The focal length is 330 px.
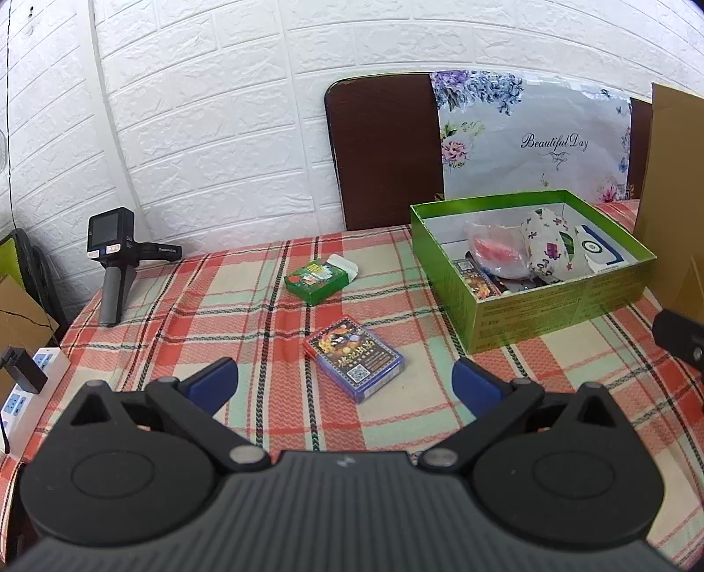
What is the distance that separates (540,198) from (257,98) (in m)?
0.458

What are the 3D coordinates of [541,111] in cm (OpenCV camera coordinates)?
(34.2, -29.7, 43.2)

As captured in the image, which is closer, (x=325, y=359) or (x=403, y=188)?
(x=325, y=359)

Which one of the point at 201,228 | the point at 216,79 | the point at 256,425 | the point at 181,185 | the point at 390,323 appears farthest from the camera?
the point at 201,228

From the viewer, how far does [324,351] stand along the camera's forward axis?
0.303m

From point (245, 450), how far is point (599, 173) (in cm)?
74.4

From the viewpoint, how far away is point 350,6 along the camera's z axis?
0.361 meters

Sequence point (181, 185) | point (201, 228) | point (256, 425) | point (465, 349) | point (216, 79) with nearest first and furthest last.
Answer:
1. point (256, 425)
2. point (465, 349)
3. point (216, 79)
4. point (181, 185)
5. point (201, 228)

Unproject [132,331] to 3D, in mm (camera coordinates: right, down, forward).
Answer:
(-296, 67, 389)

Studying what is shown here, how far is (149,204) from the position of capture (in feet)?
1.661

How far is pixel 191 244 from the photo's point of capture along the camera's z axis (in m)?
0.560

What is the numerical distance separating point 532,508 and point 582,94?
674 mm

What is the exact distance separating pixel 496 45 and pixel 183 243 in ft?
2.160

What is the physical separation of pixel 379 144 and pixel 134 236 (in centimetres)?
46.5

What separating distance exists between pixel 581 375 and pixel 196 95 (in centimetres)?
61.6

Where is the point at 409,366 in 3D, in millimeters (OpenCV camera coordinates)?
(61, 76, 292)

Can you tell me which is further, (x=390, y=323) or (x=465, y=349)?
(x=390, y=323)

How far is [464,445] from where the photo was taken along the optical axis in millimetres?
62

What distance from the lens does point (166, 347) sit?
1.159 feet

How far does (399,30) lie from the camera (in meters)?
0.385

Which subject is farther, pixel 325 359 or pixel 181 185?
pixel 181 185

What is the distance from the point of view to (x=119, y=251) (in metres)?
0.406

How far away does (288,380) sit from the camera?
0.986ft
